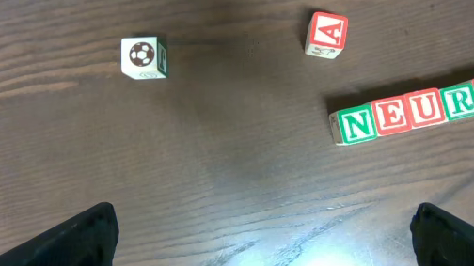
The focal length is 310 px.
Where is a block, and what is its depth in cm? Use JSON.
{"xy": [143, 51], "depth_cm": 25.4}
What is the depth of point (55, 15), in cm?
28.9
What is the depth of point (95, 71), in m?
0.284
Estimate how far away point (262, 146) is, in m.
0.279
